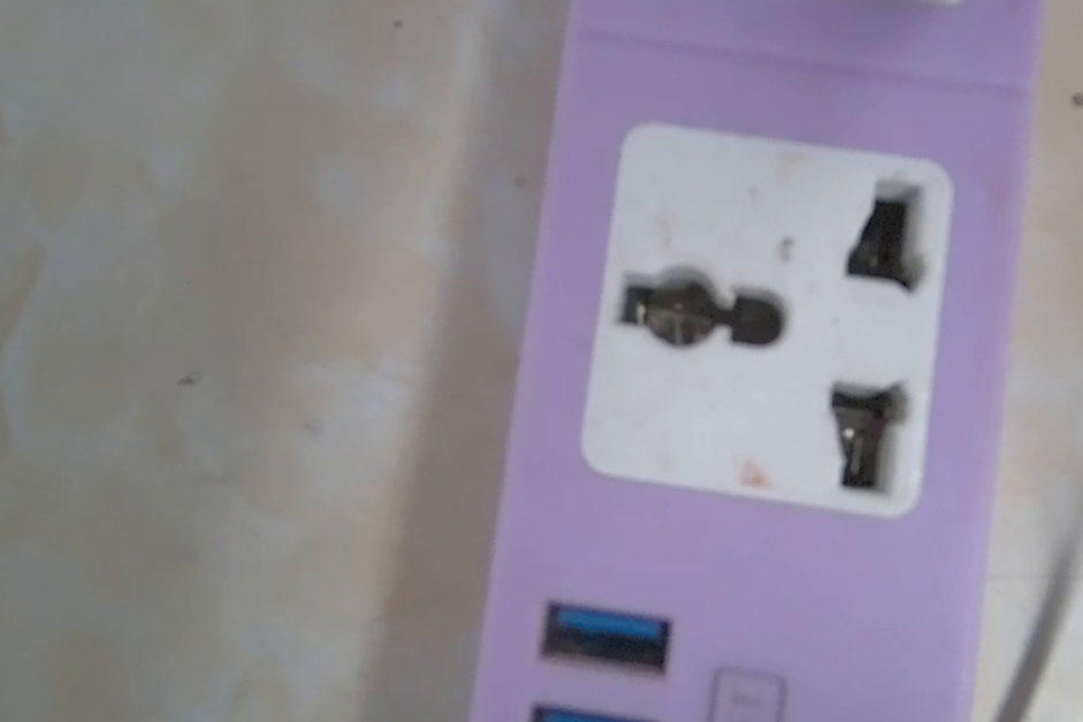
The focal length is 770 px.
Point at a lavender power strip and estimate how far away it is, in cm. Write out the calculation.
Pixel: (731, 627)
Endpoints: (522, 361), (1000, 413)
Size in pixels = √((1000 - 522)² + (413 - 361)²) = 481 px
True size ≈ 4.4 cm
Distance = focal length · true size / size in pixels = 770 · 4.4 / 481 = 7.0 cm
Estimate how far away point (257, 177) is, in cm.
10.2
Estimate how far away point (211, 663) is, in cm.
9.7
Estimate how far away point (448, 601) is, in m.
0.097
